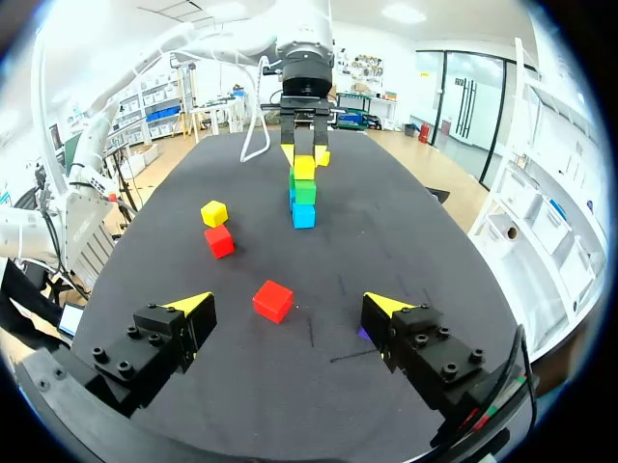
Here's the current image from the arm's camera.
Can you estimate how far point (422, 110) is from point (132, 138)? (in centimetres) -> 704.5
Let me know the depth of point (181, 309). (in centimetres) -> 7.6
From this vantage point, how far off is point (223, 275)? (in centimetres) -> 24.5
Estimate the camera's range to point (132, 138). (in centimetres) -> 355.1
